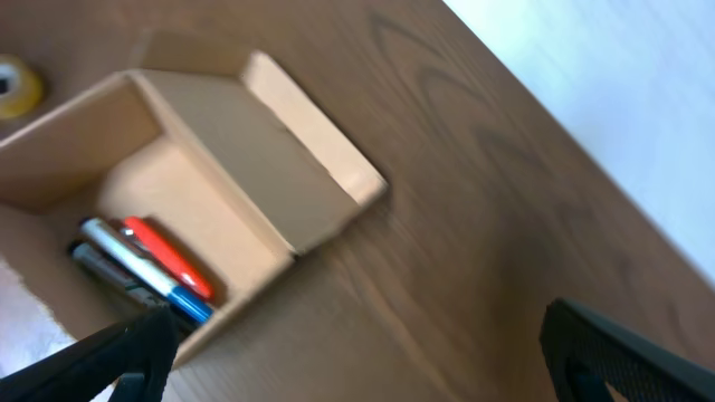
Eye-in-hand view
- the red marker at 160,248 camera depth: 32.2cm
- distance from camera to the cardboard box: 28.2cm
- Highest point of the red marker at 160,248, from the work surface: 1.9cm
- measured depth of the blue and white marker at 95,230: 31.5cm
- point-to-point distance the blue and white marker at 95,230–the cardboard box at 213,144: 14.0cm
